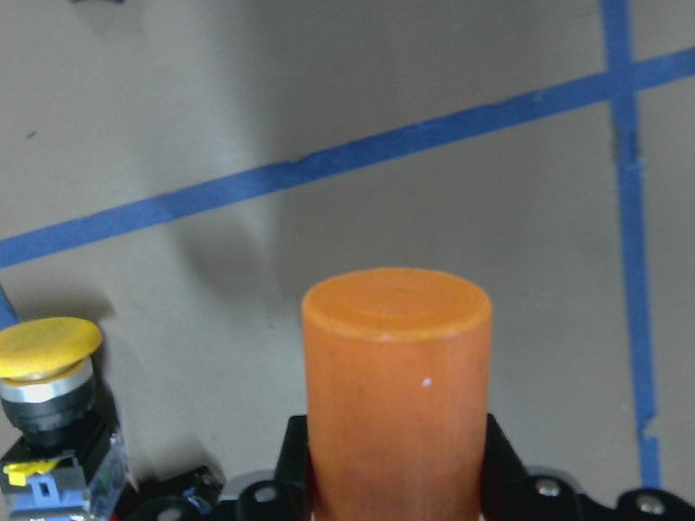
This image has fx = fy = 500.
which one is more distant pixel (628, 61) or pixel (255, 413)
[A] pixel (628, 61) [B] pixel (255, 413)

B

So how far away from us is pixel (144, 289) in this picture?
[A] 20cm [B] 4cm [C] 2cm [D] 9cm

A

Please tell me the depth of pixel (431, 122) as seen from the camera.
[A] 18cm [B] 11cm [C] 31cm

A

Tell me the distance between the camera and pixel (138, 357).
[A] 9cm [B] 44cm [C] 94cm [D] 20cm

D

Distance, pixel (415, 264) to pixel (255, 413)?
[A] 6cm [B] 9cm

B

Tell me the distance between the camera and pixel (415, 264).
[A] 43cm [B] 20cm

B

How far is pixel (628, 61) to pixel (144, 289)?
[A] 20cm [B] 30cm

A

In this picture, how far from the camera is pixel (166, 251)?
[A] 19cm [B] 10cm

A

